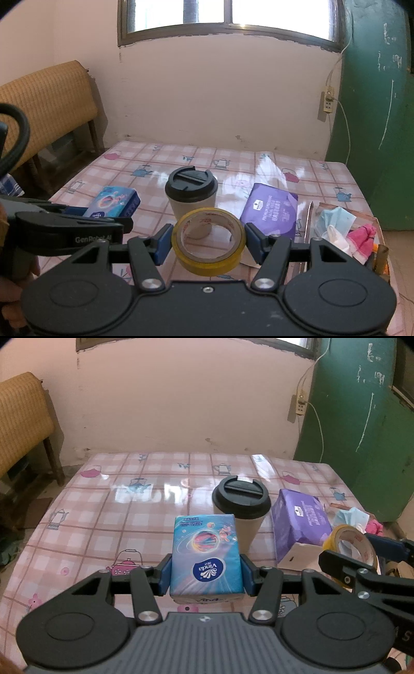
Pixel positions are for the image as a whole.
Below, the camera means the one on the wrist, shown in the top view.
The paper cup near x=191, y=192 sits 29.0 centimetres from the camera.
The picture puts the purple pack near x=270, y=209 at a depth of 32.2 centimetres.
Taking depth into account, the purple pack near x=270, y=209 and the shallow box near x=362, y=214 are 26.3 centimetres apart.
Ranking the shallow box near x=362, y=214 and the blue face mask near x=336, y=218 by depth, the farther comes out as the shallow box.
